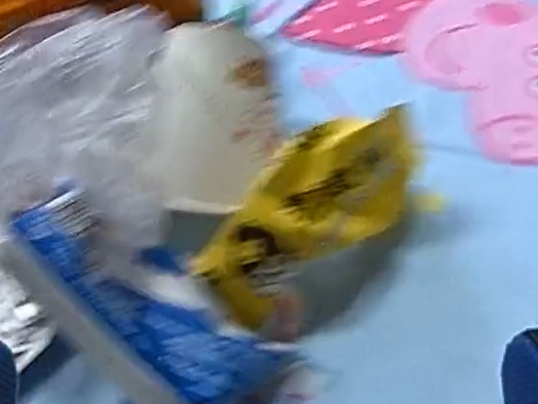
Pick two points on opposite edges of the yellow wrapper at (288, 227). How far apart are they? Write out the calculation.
Real span ≈ 10.5 cm
Edges: (210, 294), (411, 125)
Span in pixels = sqrt((411 - 210)^2 + (294 - 125)^2) = 263 px
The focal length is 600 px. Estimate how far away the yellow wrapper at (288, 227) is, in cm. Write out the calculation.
Distance = focal length * real span / span in pixels = 600 * 10.5 / 263 = 24.0 cm
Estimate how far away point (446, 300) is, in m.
0.238
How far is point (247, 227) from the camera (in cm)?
22.2
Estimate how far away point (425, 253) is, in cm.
25.6
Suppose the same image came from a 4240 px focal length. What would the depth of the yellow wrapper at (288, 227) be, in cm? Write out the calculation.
Distance = focal length * real span / span in pixels = 4240 * 10.5 / 263 = 169.3 cm
